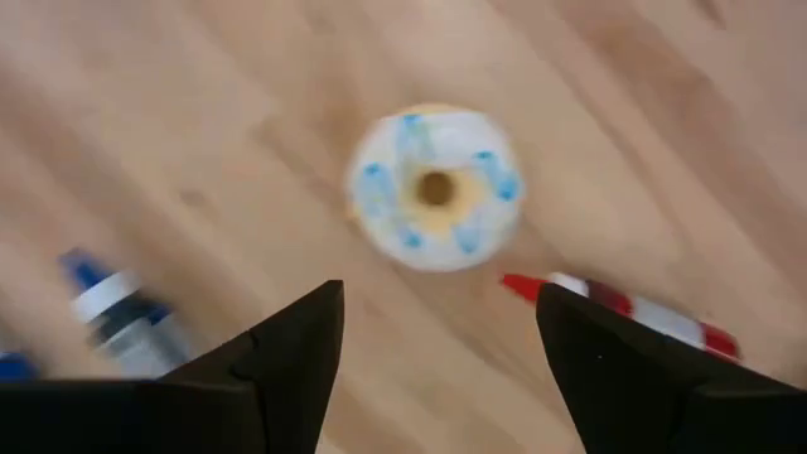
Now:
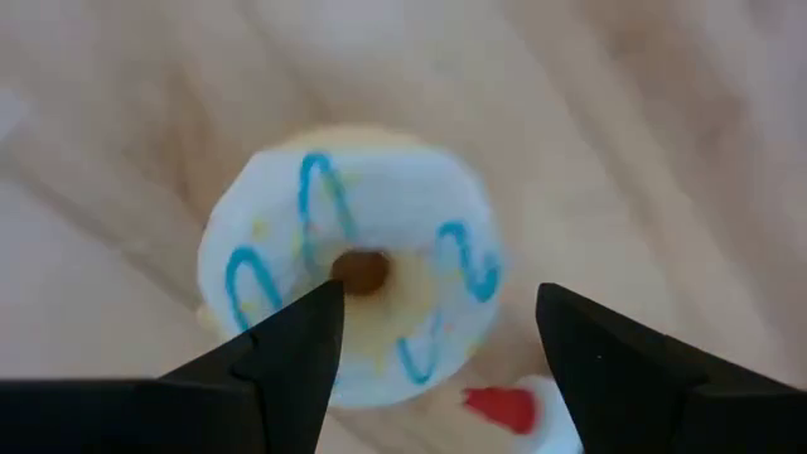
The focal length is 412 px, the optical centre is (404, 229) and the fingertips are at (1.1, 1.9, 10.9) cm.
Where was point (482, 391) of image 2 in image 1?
[514, 275]
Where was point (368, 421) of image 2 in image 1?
[435, 291]
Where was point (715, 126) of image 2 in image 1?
[684, 93]
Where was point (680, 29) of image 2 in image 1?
[646, 30]
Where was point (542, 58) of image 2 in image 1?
[550, 59]
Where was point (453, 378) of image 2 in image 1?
[493, 260]
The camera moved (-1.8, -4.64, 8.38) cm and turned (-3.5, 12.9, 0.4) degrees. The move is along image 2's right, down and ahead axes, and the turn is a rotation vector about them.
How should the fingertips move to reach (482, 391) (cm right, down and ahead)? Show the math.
In image 1: (514, 275)
Lens distortion: small
With the camera's turn undone = (514, 275) rotated by (3.5, -12.9, -0.4) degrees = (419, 248)
Parallax in y = 248 - 391 = -143 px
Pixels from centre = 248 - 229 = 19 px
Depth = (focal length × move down - pixels from centre × move ahead) / parallax = (412 × (-4.64) - 19 × 8.38) / (-143) = (-1911.68 - 159.22) / (-143) = -2070.9 / (-143) = 14.5 cm
Right of the camera = (x - centre x) × depth / focal length = (482 - 404) × 14.5 / 412 = 2.7 cm
Down from the camera = (y - centre y) × depth / focal length = (391 - 229) × 14.5 / 412 = 5.7 cm
From the fingertips = (right, down, depth) - fingertips = (2.7, 5.7, 14.5) - (1.1, 1.9, 10.9) = (1.6, 3.8, 3.6) cm
If I closed now, would that point be between the fingertips? no
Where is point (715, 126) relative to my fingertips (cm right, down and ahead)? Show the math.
In image 1: (684, 93)
Lens distortion: small
With the camera's turn undone = (684, 93) rotated by (3.5, -12.9, -0.4) degrees = (568, 80)
Parallax in x = 568 - 715 = -147 px
Pixels from centre = 568 - 404 = 164 px
Depth = (focal length × move right - pixels from centre × move ahead) / parallax = (412 × (-1.8) - 164 × 8.38) / (-147) = (-741.6 - 1374.32) / (-147) = -2115.92 / (-147) = 14.4 cm
Right of the camera = (x - centre x) × depth / focal length = (715 - 404) × 14.4 / 412 = 10.9 cm
Down from the camera = (y - centre y) × depth / focal length = (126 - 229) × 14.4 / 412 = -3.6 cm
From the fingertips = (right, down, depth) - fingertips = (10.9, -3.6, 14.4) - (1.1, 1.9, 10.9) = (9.8, -5.5, 3.5) cm
If I closed now, would that point be between the fingertips? no
